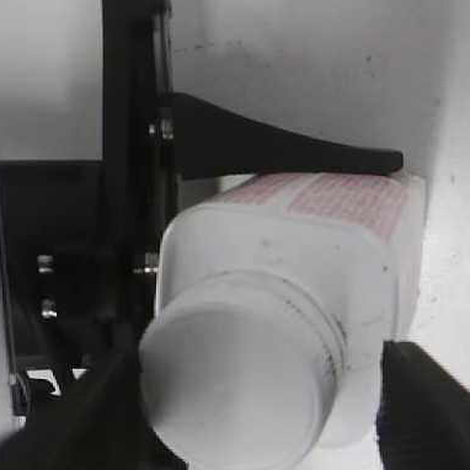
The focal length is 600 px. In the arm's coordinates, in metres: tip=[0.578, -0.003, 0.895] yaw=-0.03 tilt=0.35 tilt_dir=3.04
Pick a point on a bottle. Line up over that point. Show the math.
Bottle: pixel (289, 274)
Going straight down, the gripper lands at: (260, 388)
Error right in the picture ≈ 0.002 m
Error up in the picture ≈ 0.021 m
Picture right, in the arm's axes = (cos(yaw), sin(yaw)) = (cos(-0.03), sin(-0.03)) = (1.000, -0.030)
Picture up, in the arm's axes = (-sin(yaw), cos(yaw)) = (0.030, 1.000)
Move = error right × picture right + error up × picture up = 0.002 × (1.000, -0.030) + 0.021 × (0.030, 1.000) = (0.003, 0.021) m
Goal = tip + move = (0.578, -0.003) + (0.003, 0.021) = (0.581, 0.018) m
Length of the move = √(0.003² + 0.021²) = 0.021 m
Lined up already (within 0.02 m)? 0.021 ≥ 0.02, so no
